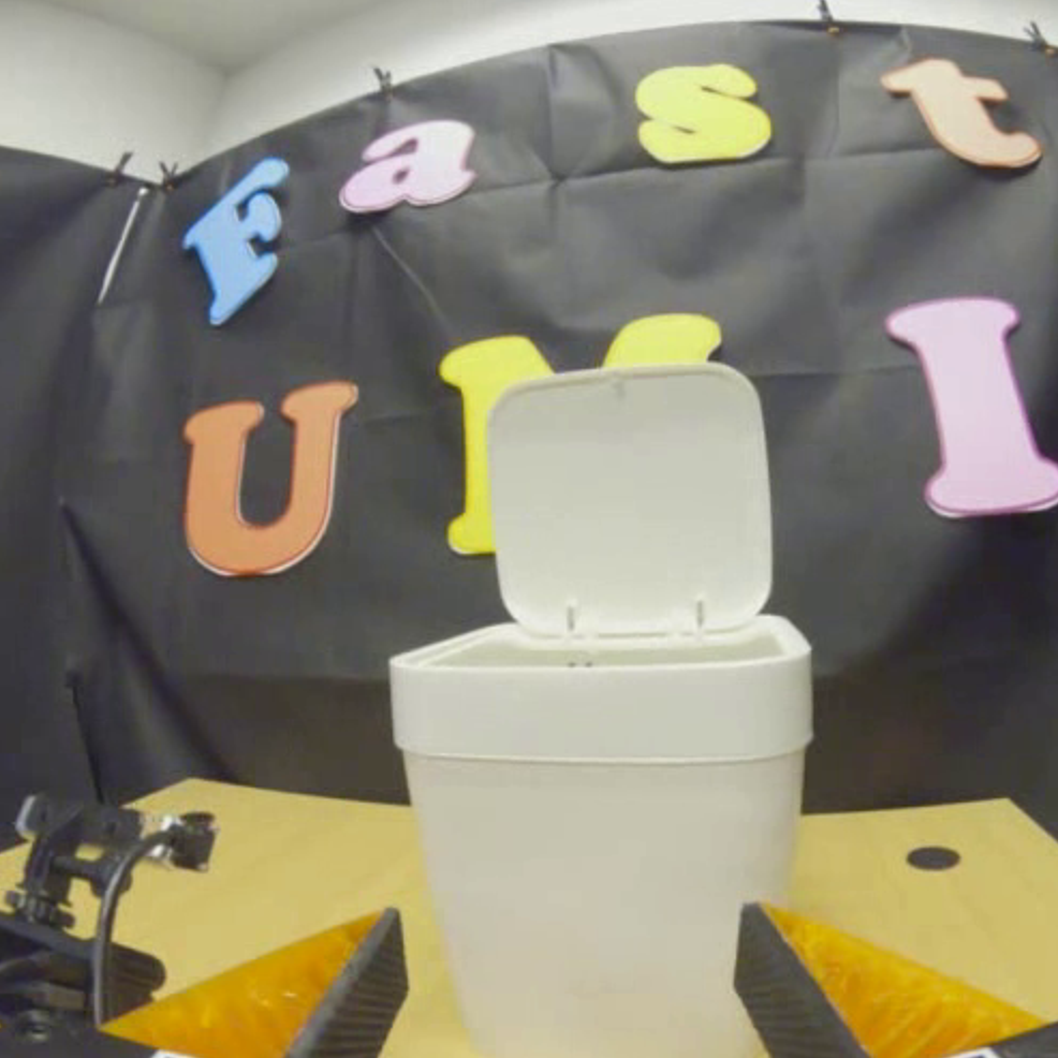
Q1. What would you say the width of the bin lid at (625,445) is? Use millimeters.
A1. Approx. 192 millimetres

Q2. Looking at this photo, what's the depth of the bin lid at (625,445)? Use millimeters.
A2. Approx. 452 millimetres

